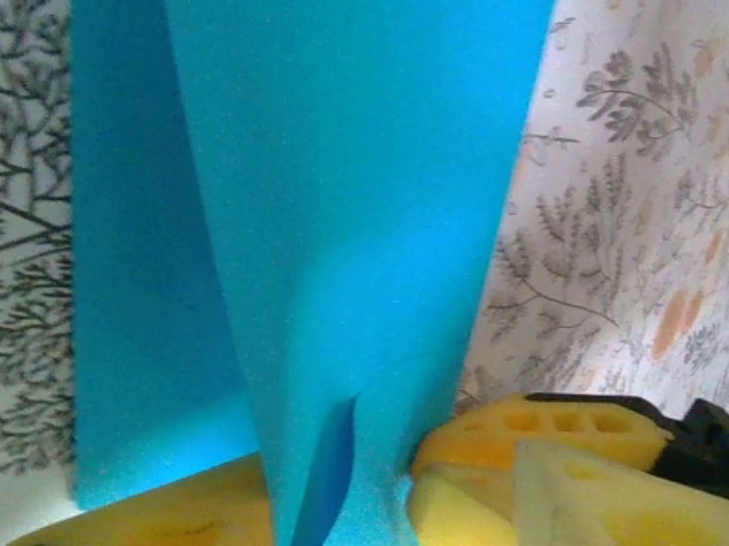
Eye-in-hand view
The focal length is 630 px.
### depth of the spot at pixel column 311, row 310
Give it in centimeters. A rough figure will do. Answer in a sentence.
Relative to the camera, the spot at pixel column 311, row 310 sits at a depth of 11 cm.

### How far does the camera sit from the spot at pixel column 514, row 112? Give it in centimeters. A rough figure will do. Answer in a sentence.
The distance between the lens and the spot at pixel column 514, row 112 is 14 cm.

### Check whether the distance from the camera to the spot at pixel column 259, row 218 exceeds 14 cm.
Nope.

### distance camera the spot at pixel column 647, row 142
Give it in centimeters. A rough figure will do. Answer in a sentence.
The depth of the spot at pixel column 647, row 142 is 21 cm.

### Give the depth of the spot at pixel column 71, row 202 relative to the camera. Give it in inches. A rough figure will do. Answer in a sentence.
The range from the camera to the spot at pixel column 71, row 202 is 3 in.

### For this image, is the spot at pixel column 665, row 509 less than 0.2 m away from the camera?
Yep.

